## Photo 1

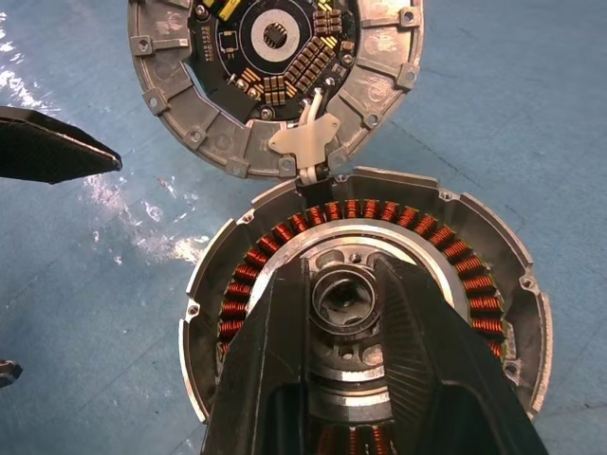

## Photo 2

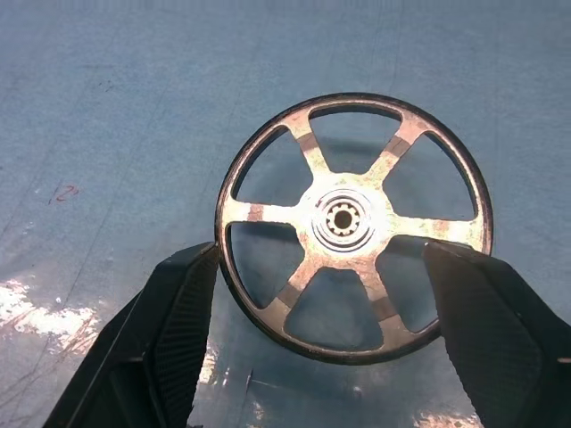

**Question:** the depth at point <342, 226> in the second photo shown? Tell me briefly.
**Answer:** Depth: 10.7 centimeters.

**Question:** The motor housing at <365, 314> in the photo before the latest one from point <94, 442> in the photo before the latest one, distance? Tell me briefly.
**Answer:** About 10.0 centimeters apart.

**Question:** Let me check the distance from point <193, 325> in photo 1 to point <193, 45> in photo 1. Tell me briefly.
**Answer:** Roughly 8.9 centimeters.

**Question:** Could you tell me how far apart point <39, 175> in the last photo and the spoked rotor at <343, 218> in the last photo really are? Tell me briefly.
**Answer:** Around 14.0 centimeters, point to point.

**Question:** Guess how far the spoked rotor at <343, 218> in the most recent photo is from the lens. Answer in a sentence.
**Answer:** Its depth is about 10.7 centimeters.

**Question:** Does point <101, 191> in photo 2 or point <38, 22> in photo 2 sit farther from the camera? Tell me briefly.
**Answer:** Point <38, 22> in photo 2.

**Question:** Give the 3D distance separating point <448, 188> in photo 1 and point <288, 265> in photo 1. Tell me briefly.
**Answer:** ~9.4 centimeters

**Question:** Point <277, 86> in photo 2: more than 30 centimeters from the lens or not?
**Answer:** No.

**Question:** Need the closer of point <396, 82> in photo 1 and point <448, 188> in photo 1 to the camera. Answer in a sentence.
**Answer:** Pretty sure it's point <396, 82> in photo 1.

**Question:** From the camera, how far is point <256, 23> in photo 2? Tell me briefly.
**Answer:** About 18.9 centimeters.

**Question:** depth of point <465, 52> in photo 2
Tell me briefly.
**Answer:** Looks like 17.5 centimeters.

